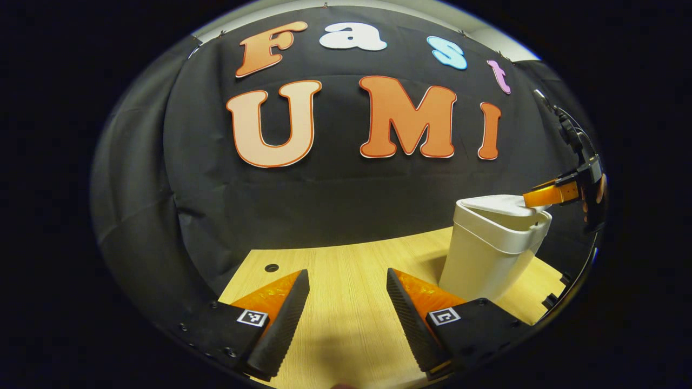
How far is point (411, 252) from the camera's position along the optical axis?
614mm

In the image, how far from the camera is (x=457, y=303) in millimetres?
68

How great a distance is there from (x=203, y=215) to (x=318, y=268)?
1.456ft

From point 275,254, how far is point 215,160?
0.453m

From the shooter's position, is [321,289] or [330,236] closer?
[321,289]

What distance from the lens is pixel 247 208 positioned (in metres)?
0.516

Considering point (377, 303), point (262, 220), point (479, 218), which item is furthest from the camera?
point (262, 220)

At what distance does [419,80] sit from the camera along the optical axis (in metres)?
0.404

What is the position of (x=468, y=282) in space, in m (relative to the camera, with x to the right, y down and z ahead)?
(0.277, 0.214, 0.273)

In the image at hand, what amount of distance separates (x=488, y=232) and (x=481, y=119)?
0.584m

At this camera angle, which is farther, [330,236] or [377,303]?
[330,236]

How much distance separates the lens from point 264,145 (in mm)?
442

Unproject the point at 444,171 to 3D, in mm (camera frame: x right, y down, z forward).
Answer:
(365, -114, 558)

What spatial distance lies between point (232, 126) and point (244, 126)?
4.7 centimetres

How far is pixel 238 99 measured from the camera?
36.5 cm

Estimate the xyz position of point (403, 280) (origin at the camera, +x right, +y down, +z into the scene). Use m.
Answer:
(0.044, 0.070, 0.112)

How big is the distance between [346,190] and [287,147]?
0.786 ft

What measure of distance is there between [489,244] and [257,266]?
0.697 m

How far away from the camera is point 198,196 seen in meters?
0.395

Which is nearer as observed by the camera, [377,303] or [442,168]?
[377,303]

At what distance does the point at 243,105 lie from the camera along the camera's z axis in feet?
1.237

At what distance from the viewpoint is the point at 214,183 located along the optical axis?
0.430 metres

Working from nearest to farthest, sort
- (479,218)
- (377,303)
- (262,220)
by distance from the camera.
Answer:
1. (479,218)
2. (377,303)
3. (262,220)
